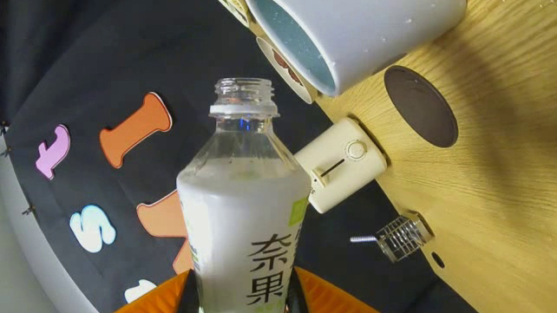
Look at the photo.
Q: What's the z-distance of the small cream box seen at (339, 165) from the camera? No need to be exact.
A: 42 cm or so.
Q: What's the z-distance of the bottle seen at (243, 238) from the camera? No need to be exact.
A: 10 cm or so.
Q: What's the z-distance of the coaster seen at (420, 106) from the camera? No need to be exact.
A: 21 cm or so.
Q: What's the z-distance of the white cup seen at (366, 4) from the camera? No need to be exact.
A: 8 cm or so.
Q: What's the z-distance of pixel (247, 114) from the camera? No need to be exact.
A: 11 cm or so.
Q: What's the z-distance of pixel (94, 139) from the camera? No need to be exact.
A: 89 cm or so.
